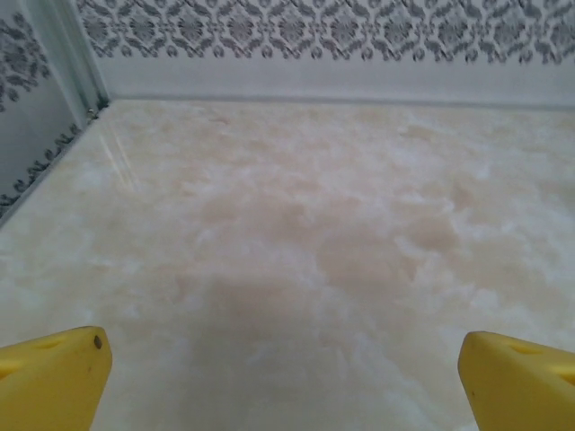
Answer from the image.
Question: Along the viewing direction, how far away is the spot at x=305, y=46, in cm? Leave out the unit.
Answer: 41.3

Question: Along the viewing direction, how far away is the spot at x=122, y=130, in cm? Leave out the unit.
Answer: 39.4

Question: Along the viewing direction, how far away is the spot at x=526, y=263, in cm? Leave out the unit.
Answer: 25.2

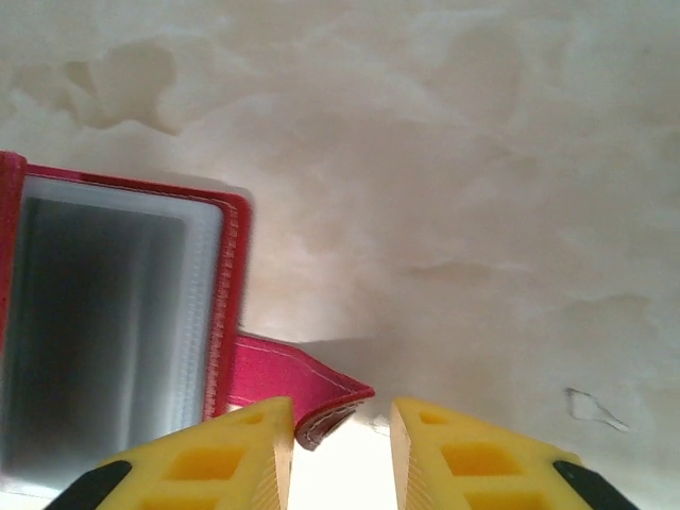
Question: Along the viewing direction, how far away is the spot at x=226, y=383, in cm? Leave out the unit.
Answer: 12.4

Question: Along the viewing direction, how far away is the spot at x=215, y=190, in cm? Leave out the unit.
Answer: 12.3

Question: Along the viewing direction, how far away is the spot at x=154, y=366, in cm? Leave out the unit.
Answer: 12.3

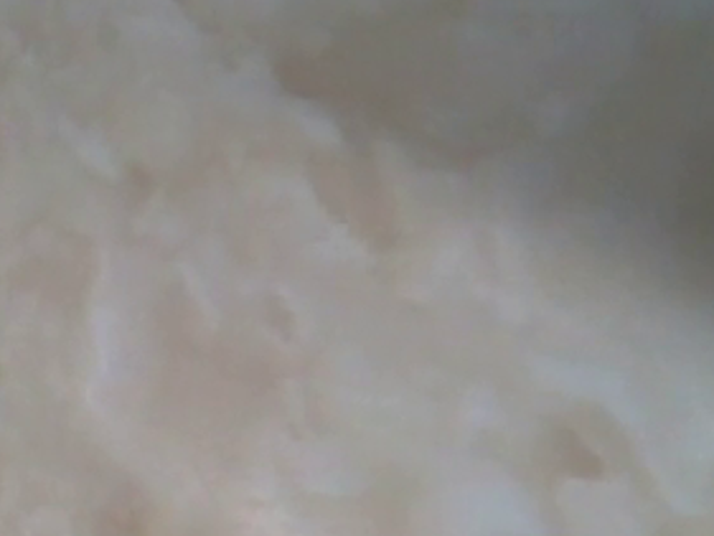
Question: Along the viewing direction, how far away is the spot at x=636, y=163, in cm? Leave out the unit.
Answer: 16.8

Question: Along the viewing direction, how far away is the spot at x=451, y=306, in cm? Leave out the unit.
Answer: 18.5

Question: Along the viewing direction, how far away is the spot at x=710, y=407, in cm? Leave out the unit.
Answer: 15.8

